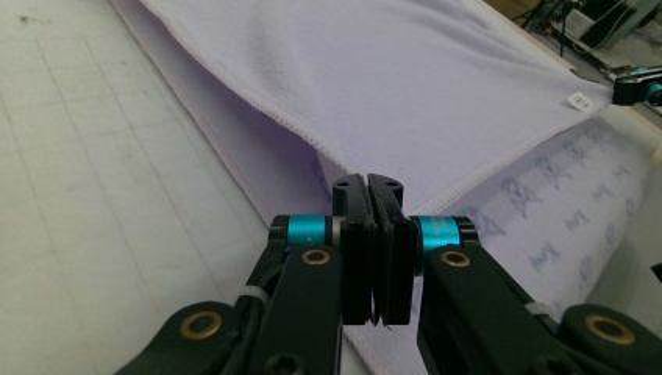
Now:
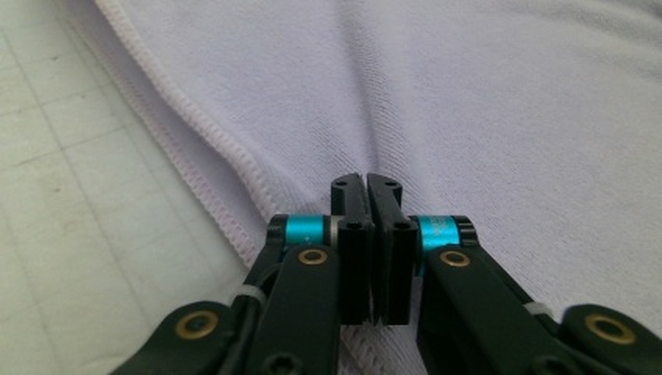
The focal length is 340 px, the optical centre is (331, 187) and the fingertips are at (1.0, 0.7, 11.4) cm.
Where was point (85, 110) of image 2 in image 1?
[147, 103]
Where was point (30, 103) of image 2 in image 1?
[107, 93]
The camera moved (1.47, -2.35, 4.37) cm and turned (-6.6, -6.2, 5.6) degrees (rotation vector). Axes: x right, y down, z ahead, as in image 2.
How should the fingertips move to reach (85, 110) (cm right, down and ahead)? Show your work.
In image 1: (147, 103)
Lens distortion: small
With the camera's turn undone = (147, 103) rotated by (6.6, 6.2, -5.6) degrees = (178, 82)
Disparity in x = 178 - 85 = 93 px
Pixels from centre = 178 - 331 = -153 px
Depth = (focal length * move right - pixels from centre * move ahead) / disparity = (340 * 1.47 - (-153) * 4.37) / 93 = (499.8 - (-668.61)) / 93 = 1168.41 / 93 = 12.6 cm
Right of the camera = (x - centre x) * depth / focal length = (85 - 331) * 12.6 / 340 = -9.1 cm
Down from the camera = (y - centre y) * depth / focal length = (110 - 187) * 12.6 / 340 = -2.9 cm
From the fingertips = (right, down, depth) - fingertips = (-9.1, -2.9, 12.6) - (1.0, 0.7, 11.4) = (-10.1, -3.6, 1.2) cm
If I closed now, would that point be between the fingertips? no
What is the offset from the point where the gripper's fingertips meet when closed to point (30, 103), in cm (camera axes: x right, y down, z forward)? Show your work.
In image 1: (107, 93)
Lens distortion: small
With the camera's turn undone = (107, 93) rotated by (6.6, 6.2, -5.6) degrees = (140, 77)
Disparity in x = 140 - 30 = 110 px
Pixels from centre = 140 - 331 = -191 px
Depth = (focal length * move right - pixels from centre * move ahead) / disparity = (340 * 1.47 - (-191) * 4.37) / 110 = (499.8 - (-834.67)) / 110 = 1334.47 / 110 = 12.1 cm
Right of the camera = (x - centre x) * depth / focal length = (30 - 331) * 12.1 / 340 = -10.7 cm
Down from the camera = (y - centre y) * depth / focal length = (103 - 187) * 12.1 / 340 = -3.0 cm
From the fingertips = (right, down, depth) - fingertips = (-10.7, -3.0, 12.1) - (1.0, 0.7, 11.4) = (-11.7, -3.7, 0.7) cm
If I closed now, would that point be between the fingertips? no
